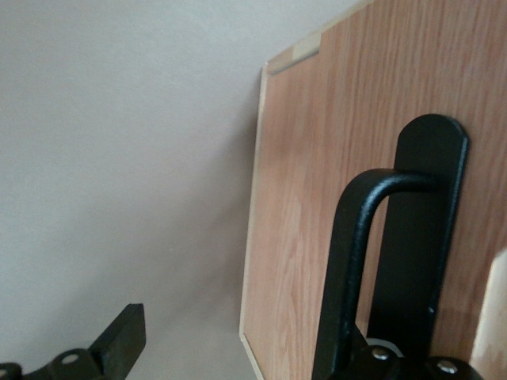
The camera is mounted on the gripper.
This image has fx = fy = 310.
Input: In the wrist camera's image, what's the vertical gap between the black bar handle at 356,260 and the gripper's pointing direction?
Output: 4.2 centimeters up
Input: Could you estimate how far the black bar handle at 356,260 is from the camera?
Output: approx. 9.8 centimeters
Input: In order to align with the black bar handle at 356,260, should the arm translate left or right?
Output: right
